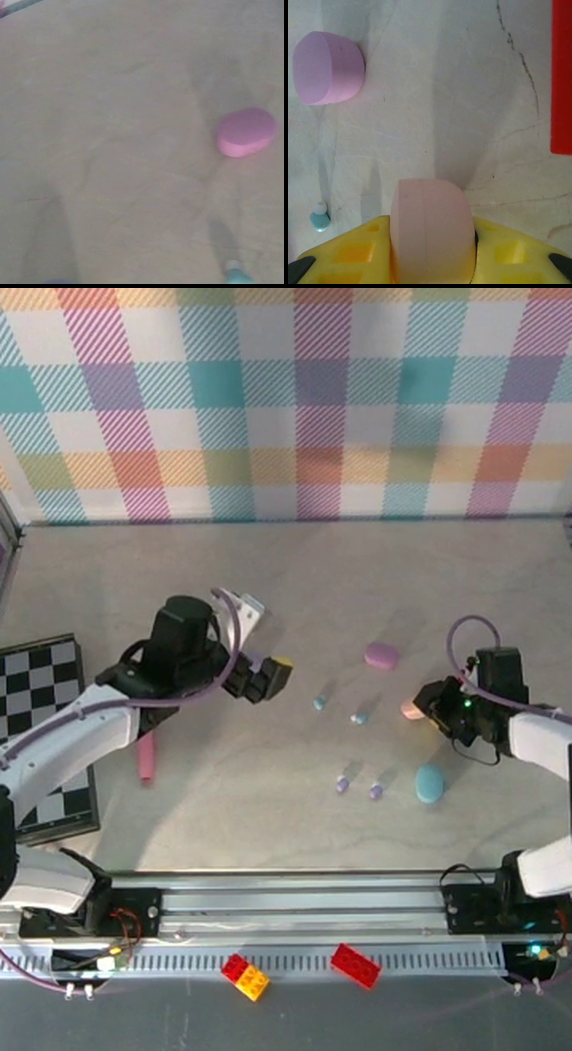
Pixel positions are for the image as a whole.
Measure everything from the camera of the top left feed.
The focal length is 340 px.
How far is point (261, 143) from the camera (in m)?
0.317
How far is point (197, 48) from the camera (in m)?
0.414
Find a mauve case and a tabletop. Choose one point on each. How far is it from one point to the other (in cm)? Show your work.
Mauve case: pixel (246, 132), depth ≈ 31.6 cm
Tabletop: pixel (100, 146), depth ≈ 33.3 cm
Offset across the image ≈ 13.9 cm
Depth offset = 33.3 − 31.6 = 1.7 cm
Total distance = √(offset across the image² + depth offset²) = √(13.9² + 1.7²) = 14.0 cm
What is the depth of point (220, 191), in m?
0.311
